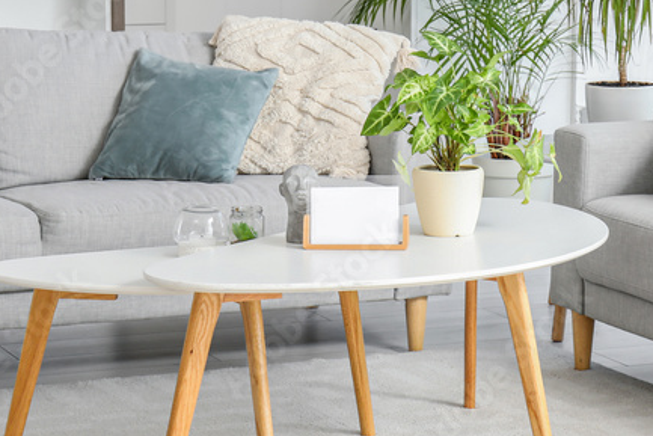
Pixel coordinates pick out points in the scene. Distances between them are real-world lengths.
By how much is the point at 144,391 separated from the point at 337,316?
33.9 inches

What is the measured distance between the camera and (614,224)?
3733mm

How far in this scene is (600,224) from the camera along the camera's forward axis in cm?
329

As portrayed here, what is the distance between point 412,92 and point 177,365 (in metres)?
1.17

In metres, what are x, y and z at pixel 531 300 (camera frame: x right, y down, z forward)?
(0.56, 0.23, 4.62)

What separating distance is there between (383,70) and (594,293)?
863 mm

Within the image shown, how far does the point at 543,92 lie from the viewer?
5.99m

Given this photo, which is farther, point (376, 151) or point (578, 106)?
point (578, 106)

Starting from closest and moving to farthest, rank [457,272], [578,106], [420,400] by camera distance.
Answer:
[457,272], [420,400], [578,106]

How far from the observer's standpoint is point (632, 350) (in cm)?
410

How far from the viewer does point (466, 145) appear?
10.3ft

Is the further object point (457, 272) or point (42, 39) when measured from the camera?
point (42, 39)

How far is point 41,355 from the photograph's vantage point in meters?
3.14

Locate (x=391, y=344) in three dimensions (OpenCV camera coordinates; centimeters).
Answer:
(16, 31, 417)

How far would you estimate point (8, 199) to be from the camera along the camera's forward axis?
3898mm

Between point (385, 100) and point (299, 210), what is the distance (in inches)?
10.2

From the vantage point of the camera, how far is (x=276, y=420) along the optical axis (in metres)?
3.54

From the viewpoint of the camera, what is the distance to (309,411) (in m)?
3.59

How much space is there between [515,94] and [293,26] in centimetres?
163

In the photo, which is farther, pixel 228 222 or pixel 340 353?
pixel 340 353

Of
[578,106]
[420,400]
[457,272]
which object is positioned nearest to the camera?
[457,272]

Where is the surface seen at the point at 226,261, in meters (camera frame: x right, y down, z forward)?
(-0.17, 0.08, 2.97)

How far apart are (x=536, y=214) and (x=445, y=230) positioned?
0.29m
